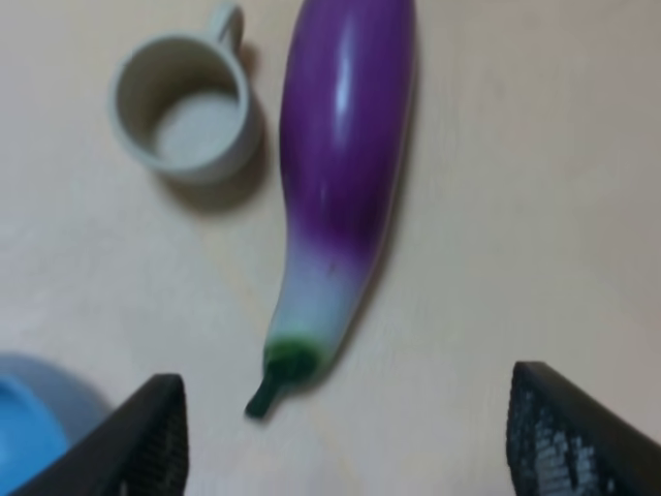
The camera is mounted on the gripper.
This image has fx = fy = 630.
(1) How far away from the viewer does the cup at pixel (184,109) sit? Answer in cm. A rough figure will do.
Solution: 27 cm.
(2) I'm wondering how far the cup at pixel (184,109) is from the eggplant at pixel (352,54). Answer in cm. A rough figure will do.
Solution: Just about 9 cm.
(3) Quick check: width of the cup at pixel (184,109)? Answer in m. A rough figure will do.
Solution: roughly 0.05 m
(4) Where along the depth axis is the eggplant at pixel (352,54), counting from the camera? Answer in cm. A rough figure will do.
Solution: Roughly 23 cm from the viewpoint.
